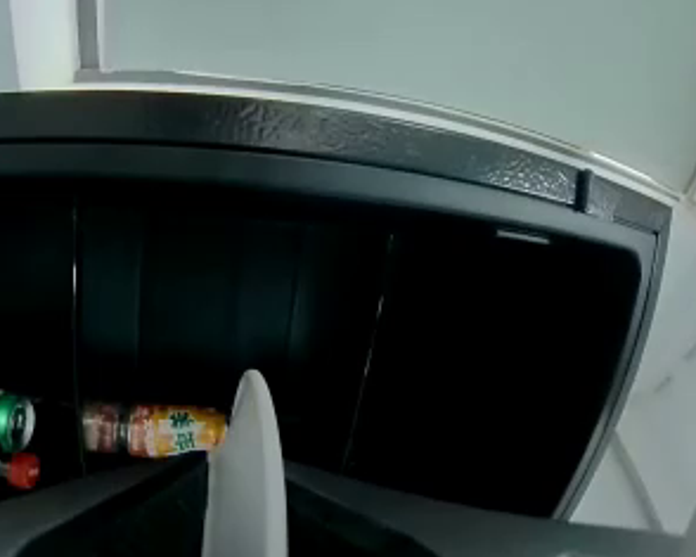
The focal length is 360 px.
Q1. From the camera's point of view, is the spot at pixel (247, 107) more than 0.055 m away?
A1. yes

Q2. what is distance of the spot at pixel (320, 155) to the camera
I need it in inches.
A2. approx. 5.0 in

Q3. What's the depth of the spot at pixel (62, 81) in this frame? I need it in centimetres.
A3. approx. 54.6 cm

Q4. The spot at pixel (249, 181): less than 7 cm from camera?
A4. no

